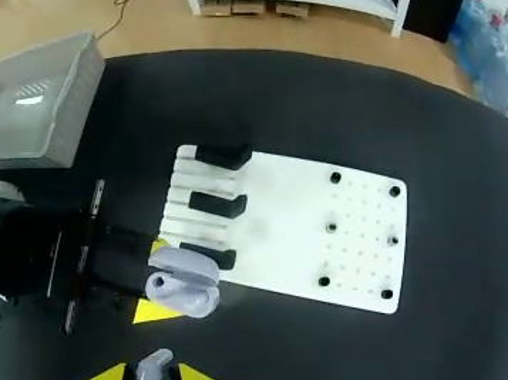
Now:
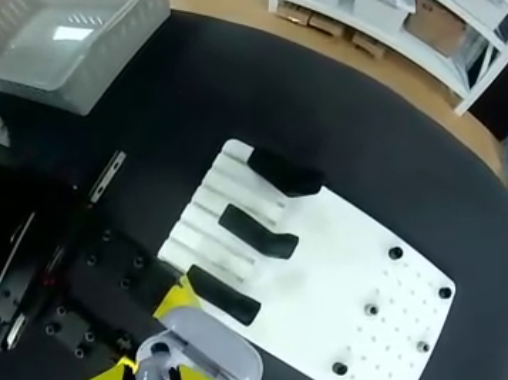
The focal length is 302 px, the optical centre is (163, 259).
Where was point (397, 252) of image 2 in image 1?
[336, 176]
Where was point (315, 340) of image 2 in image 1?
[294, 266]
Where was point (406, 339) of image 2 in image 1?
[374, 240]
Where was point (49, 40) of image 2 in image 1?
[18, 115]
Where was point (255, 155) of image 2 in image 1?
[199, 151]
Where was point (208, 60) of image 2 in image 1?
[146, 91]
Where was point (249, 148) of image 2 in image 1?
[194, 147]
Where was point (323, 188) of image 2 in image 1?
[254, 153]
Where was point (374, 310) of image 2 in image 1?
[334, 227]
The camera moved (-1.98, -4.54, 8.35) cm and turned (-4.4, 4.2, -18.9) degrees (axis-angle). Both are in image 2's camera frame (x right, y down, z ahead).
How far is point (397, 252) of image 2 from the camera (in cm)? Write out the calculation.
Match in image 1: (336, 176)
Lens distortion: too large to triangulate
Depth ≈ 22.1 cm
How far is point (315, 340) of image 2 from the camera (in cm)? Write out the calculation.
Match in image 1: (294, 266)
Lens distortion: too large to triangulate
Depth ≈ 23.5 cm
